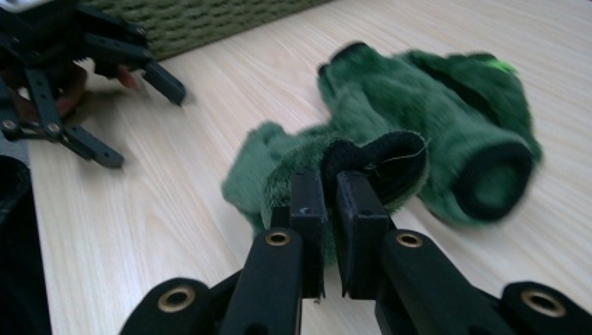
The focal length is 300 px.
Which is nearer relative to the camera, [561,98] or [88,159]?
[88,159]

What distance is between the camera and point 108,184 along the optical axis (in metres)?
0.237

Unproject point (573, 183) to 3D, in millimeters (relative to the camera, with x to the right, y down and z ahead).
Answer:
(192, 11, 208)

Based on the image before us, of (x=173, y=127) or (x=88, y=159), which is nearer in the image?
(x=88, y=159)

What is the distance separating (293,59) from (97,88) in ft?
0.693

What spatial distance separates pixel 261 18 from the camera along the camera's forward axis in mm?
370

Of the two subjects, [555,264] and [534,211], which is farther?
[534,211]

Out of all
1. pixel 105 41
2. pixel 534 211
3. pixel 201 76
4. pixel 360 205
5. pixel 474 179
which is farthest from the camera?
pixel 201 76

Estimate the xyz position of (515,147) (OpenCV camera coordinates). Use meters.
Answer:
(0.118, -0.011, 0.161)

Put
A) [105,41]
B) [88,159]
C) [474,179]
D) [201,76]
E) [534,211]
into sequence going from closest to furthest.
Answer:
[474,179] → [534,211] → [88,159] → [105,41] → [201,76]

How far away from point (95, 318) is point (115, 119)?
0.182m

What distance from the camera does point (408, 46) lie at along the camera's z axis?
32.6cm

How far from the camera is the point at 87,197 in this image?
23.1 centimetres

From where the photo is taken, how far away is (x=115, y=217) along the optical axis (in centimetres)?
21.8

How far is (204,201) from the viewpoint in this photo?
8.68 inches

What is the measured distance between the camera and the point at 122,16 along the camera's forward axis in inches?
11.51

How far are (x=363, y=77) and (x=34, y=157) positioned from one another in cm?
28.8

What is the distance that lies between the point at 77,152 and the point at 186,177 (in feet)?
0.263

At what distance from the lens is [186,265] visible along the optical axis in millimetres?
191

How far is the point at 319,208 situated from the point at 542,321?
0.153 ft

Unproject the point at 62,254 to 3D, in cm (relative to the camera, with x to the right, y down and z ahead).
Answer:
(-15.7, 5.9, 20.2)

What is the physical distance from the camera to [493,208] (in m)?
0.167

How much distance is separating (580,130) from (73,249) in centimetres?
38.5
